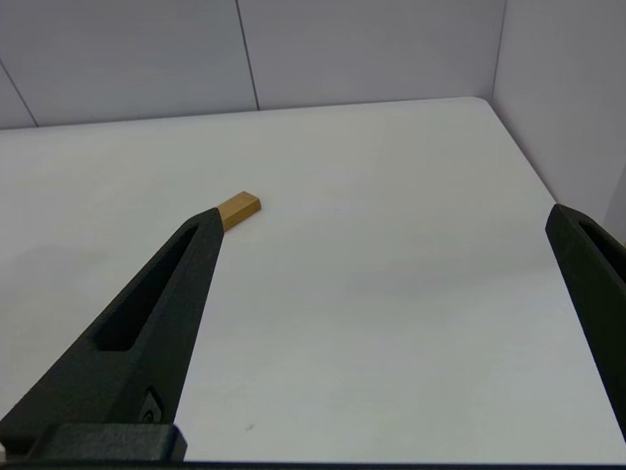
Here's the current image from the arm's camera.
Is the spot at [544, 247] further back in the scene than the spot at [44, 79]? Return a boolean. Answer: false
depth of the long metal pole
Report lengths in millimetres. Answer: The camera can't see the long metal pole from here.
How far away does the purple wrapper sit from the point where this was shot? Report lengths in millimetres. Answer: I can't tell, because I don't see any purple wrapper.
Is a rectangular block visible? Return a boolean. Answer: true
